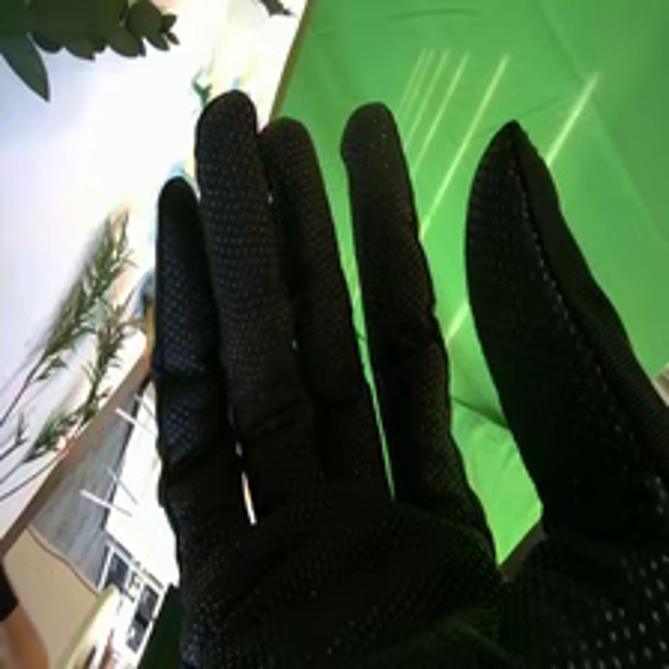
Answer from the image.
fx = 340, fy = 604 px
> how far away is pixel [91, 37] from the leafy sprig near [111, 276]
5.0 inches.
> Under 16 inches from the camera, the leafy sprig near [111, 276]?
Yes.
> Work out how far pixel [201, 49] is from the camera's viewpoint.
10.7 inches.
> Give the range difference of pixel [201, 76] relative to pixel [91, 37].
4.7 inches.
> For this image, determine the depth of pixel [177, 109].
10.6 inches.
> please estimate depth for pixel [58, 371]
9.7 inches.
